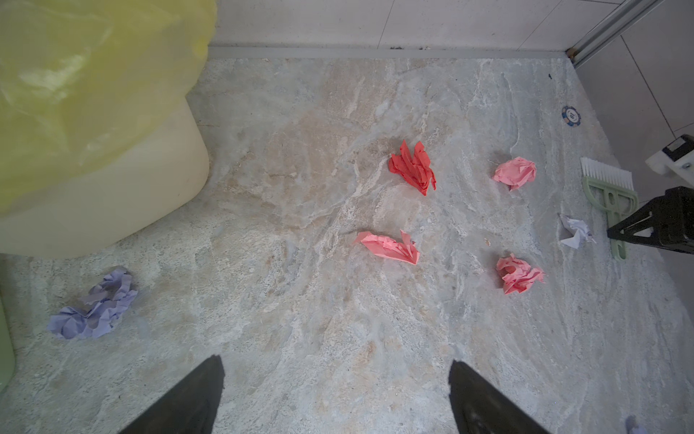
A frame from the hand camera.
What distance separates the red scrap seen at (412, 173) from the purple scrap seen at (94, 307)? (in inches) Close to 14.8 inches.
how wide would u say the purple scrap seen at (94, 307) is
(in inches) Looks like 1.4 inches.
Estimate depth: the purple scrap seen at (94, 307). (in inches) Estimated at 8.9 inches.
